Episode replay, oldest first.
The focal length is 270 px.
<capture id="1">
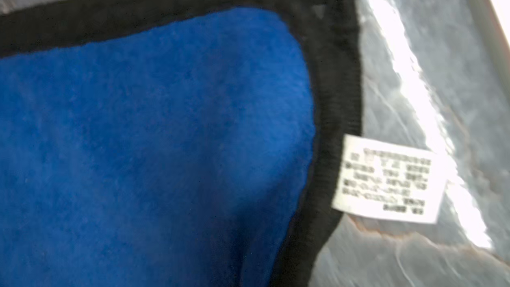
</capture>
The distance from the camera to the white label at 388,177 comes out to 87 mm.
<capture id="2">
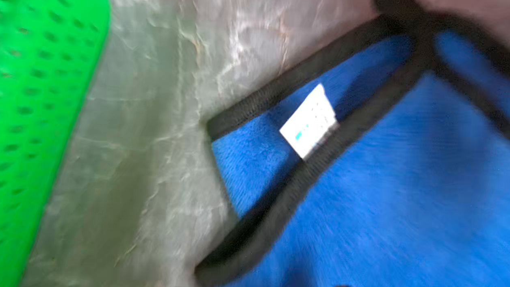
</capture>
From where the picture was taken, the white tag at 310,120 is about 121 mm away.
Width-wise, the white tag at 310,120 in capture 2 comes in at 16 mm.
